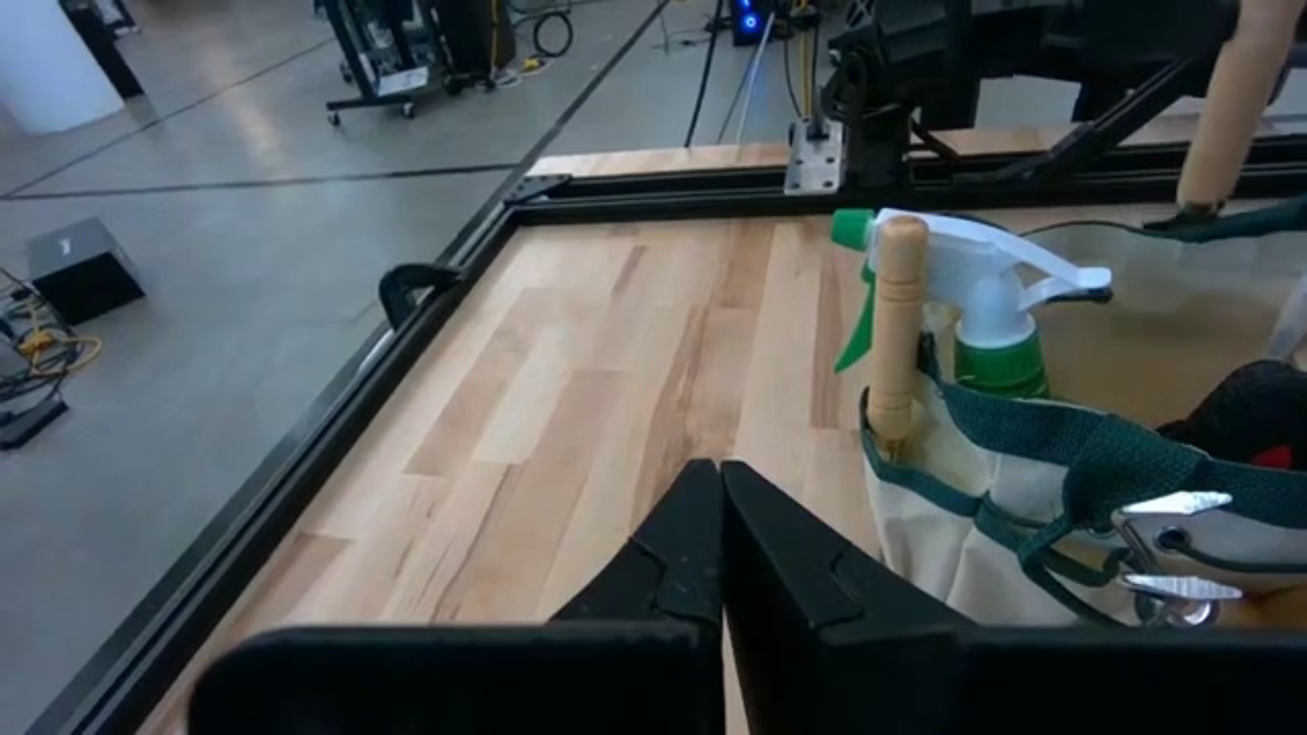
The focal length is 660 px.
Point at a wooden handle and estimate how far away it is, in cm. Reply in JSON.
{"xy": [893, 307], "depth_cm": 22.0}
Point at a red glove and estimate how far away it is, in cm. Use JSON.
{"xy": [1267, 411], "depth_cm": 18.6}
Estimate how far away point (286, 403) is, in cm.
203.0
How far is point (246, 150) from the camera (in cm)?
403.9
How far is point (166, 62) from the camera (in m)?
5.474
